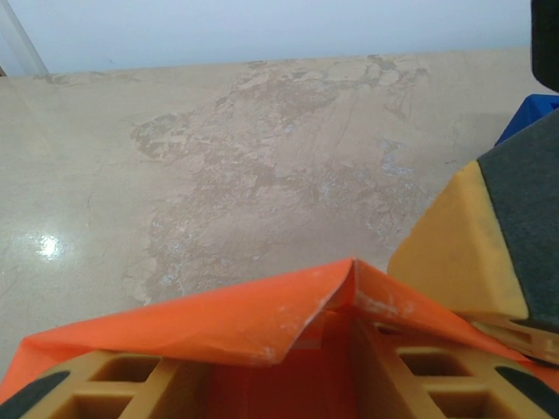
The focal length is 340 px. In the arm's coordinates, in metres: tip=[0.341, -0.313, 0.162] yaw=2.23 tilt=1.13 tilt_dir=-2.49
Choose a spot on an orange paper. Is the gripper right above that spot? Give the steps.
Orange paper: at (249, 323)
Going straight down, the gripper lands at: (278, 331)
Error right in the picture ≈ -0.006 m
Error up in the picture ≈ -0.012 m, after correcting for the viewing angle (in raw pixels, the point is above the landing spot)
Picture right, in the arm's axes = (cos(yaw), sin(yaw)) = (cos(2.23), sin(2.23)) = (-0.612, 0.790)
Picture up, in the arm's axes = (-sin(yaw), cos(yaw)) = (-0.790, -0.612)
Move = error right × picture right + error up × picture up = -0.006 × (-0.612, 0.790) + (-0.012) × (-0.790, -0.612) = (0.013, 0.003) m
Target = tip + move = (0.341, -0.313) + (0.013, 0.003) = (0.354, -0.310) m
Length of the move = √(0.013² + 0.003²) = 0.013 m
Lined up (within 0.02 m)? 0.013 < 0.02, so yes
